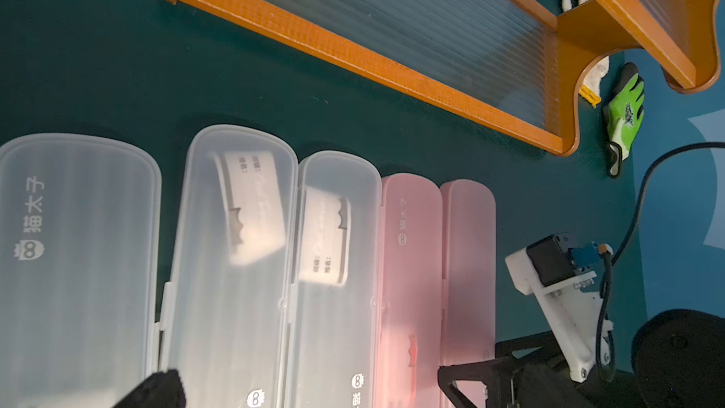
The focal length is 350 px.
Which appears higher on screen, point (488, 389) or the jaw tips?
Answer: the jaw tips
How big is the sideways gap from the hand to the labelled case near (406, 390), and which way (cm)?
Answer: right 4.3 cm
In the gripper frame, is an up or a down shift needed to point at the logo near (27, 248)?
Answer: down
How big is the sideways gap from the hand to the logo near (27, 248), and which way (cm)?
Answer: left 16.0 cm
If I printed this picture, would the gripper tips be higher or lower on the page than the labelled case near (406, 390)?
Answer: higher
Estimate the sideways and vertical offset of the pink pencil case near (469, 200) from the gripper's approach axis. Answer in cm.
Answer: right 11.6 cm / down 10.1 cm
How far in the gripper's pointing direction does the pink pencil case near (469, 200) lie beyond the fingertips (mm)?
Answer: 241 mm
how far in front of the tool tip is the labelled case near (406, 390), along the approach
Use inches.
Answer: 4.7 in
